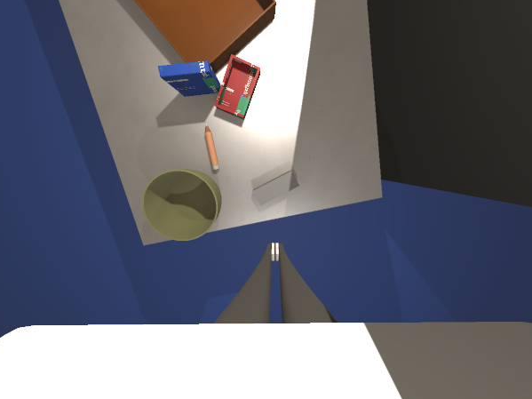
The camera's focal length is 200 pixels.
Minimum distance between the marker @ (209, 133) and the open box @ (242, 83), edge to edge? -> 4 centimetres
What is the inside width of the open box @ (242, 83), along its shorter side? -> 5 centimetres
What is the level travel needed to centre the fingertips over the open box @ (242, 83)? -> 20 centimetres
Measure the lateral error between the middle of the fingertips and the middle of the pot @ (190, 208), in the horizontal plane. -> 16 centimetres
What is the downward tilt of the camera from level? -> 78°
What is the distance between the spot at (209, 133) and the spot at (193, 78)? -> 11 centimetres
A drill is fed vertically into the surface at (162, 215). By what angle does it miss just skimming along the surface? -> 6°
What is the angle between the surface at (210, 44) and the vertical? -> 90°
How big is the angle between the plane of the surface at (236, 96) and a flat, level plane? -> 0°
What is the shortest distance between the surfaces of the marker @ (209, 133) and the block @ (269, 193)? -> 9 centimetres
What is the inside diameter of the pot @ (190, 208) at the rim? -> 13 centimetres
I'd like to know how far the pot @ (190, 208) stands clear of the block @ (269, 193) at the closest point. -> 7 centimetres
